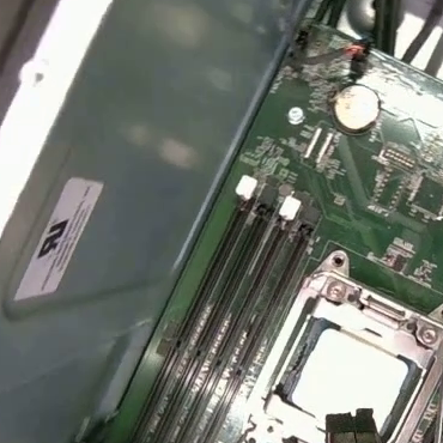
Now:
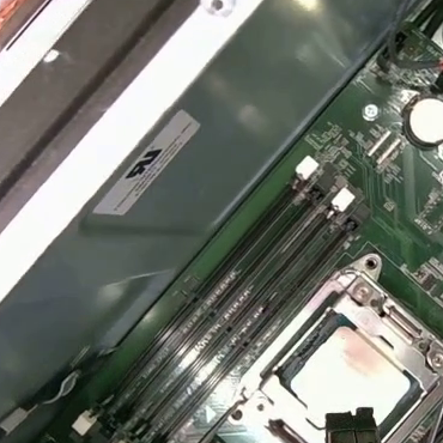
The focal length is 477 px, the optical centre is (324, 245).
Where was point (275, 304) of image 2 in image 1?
[257, 326]
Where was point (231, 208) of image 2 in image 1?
[188, 246]
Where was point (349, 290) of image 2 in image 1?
[323, 292]
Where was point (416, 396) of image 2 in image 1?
[417, 377]
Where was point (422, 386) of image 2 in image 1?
[419, 365]
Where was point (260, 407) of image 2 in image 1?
[270, 429]
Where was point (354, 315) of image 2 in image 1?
[335, 315]
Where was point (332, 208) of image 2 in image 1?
[282, 219]
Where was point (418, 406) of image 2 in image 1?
[422, 385]
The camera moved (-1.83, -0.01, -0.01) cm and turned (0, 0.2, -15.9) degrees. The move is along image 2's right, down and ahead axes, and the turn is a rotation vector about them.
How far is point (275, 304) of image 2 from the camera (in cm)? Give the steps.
In image 1: (257, 326)
Lens distortion: small
Without the rotation = (257, 326) rotated by (0, -0.2, 15.9) degrees = (236, 304)
Parallax in x = 236 - 275 = -39 px
Pixels from centre = 236 - 324 = -88 px
Depth = (focal length * move right - pixels from centre * move ahead) / parallax = (477 * (-1.83) - (-88) * (-0.01)) / (-39) = (-872.91 - 0.88) / (-39) = -873.79 / (-39) = 22.4 cm
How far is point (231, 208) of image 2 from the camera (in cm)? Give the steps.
In image 1: (188, 246)
Lens distortion: small
Without the rotation = (188, 246) rotated by (0, -0.2, 15.9) degrees = (191, 208)
Parallax in x = 191 - 231 = -40 px
Pixels from centre = 191 - 324 = -133 px
Depth = (focal length * move right - pixels from centre * move ahead) / parallax = (477 * (-1.83) - (-133) * (-0.01)) / (-40) = (-872.91 - 1.33) / (-40) = -874.24 / (-40) = 21.9 cm
